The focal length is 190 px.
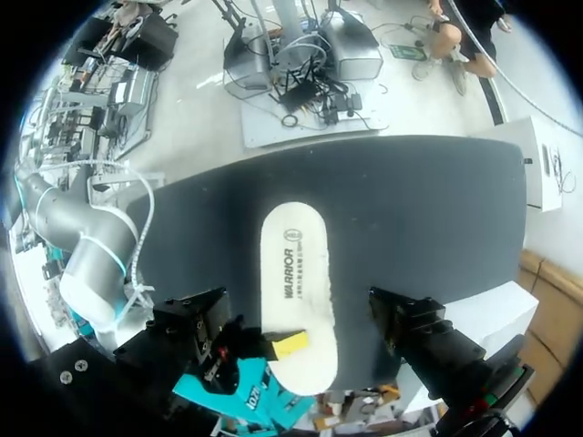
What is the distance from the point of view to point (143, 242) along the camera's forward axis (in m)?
0.439

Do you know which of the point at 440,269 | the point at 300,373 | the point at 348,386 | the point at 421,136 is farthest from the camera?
the point at 348,386

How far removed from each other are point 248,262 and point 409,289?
340 millimetres

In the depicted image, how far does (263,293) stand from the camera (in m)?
0.186

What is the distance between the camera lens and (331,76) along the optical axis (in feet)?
2.589

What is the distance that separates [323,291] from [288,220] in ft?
0.260

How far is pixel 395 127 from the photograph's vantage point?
0.872 metres

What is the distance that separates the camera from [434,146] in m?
0.271

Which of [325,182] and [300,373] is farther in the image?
[325,182]

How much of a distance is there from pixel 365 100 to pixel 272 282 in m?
1.030

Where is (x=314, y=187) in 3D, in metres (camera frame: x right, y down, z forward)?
(0.030, -0.065, 0.328)

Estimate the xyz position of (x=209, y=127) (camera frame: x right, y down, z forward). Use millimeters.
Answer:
(-582, -652, 1070)

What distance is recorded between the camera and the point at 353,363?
397 mm

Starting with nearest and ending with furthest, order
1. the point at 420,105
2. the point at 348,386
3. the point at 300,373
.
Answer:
the point at 300,373 < the point at 348,386 < the point at 420,105

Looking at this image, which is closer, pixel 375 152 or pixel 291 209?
pixel 291 209

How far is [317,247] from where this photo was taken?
0.184 metres

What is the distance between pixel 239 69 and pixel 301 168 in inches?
31.48

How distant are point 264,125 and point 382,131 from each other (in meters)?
0.648

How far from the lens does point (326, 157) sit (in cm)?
31.4

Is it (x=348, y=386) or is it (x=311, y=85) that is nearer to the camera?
(x=348, y=386)

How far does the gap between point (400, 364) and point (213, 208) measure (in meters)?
0.631

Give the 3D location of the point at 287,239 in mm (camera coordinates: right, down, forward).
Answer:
(-9, 15, 186)

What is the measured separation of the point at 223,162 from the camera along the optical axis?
109.1 cm
